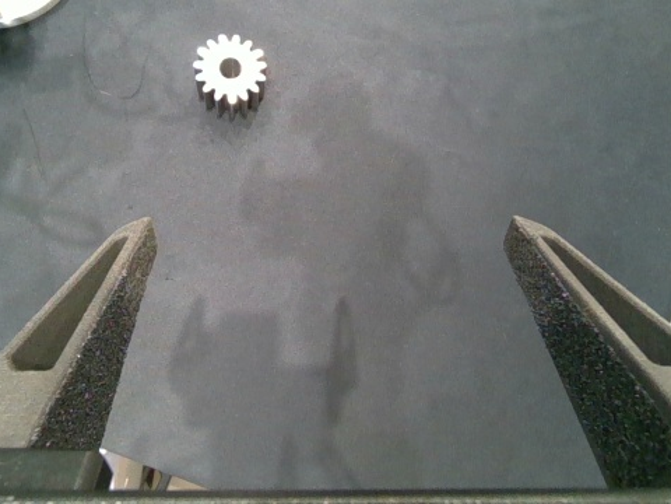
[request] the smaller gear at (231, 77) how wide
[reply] About 1.9 in.
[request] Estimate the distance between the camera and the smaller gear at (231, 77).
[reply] Looks like 13.0 in.
